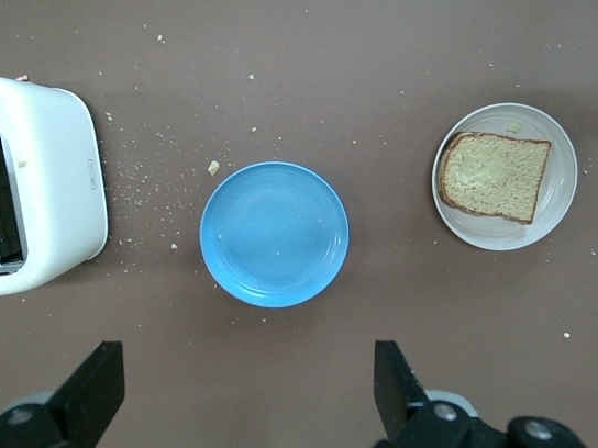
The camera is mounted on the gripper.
If you covered the half of the photo that does show the white toaster at x=23, y=135, which half would stay visible, left or right? Return JSON.
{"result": "right"}
Measured horizontally, which side edge of the photo is a longer distance from the white toaster at x=23, y=135: left or right? Return JSON.
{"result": "right"}
